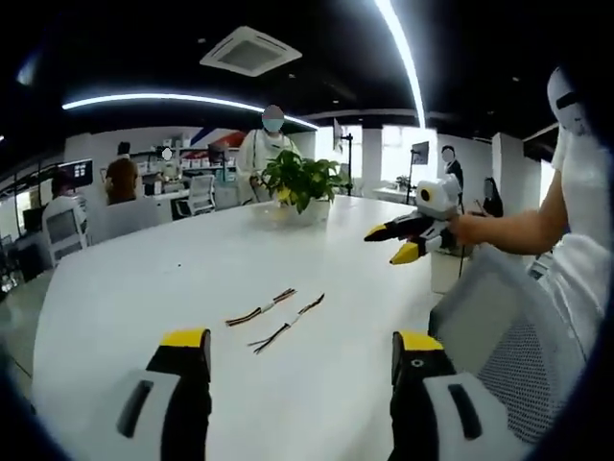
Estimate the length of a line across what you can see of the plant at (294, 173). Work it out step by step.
Actual span ≈ 32.9 cm
Edges: (270, 159), (333, 197)
Span in the image = √((333 - 270)² + (197 - 159)²) = 74 px
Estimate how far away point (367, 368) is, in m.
0.224
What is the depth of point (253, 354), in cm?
24.8
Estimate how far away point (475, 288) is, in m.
0.244
